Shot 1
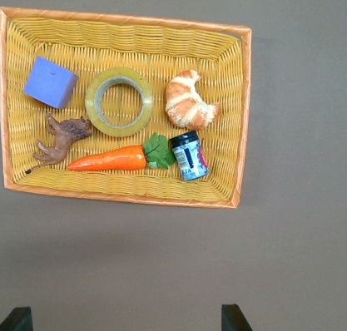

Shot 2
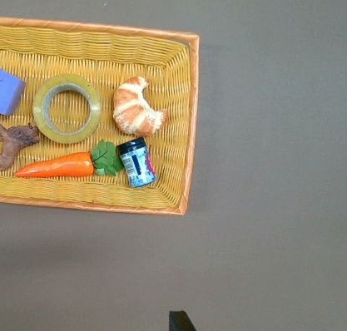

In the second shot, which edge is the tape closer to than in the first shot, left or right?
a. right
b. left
b. left
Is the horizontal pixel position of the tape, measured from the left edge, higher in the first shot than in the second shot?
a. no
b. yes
b. yes
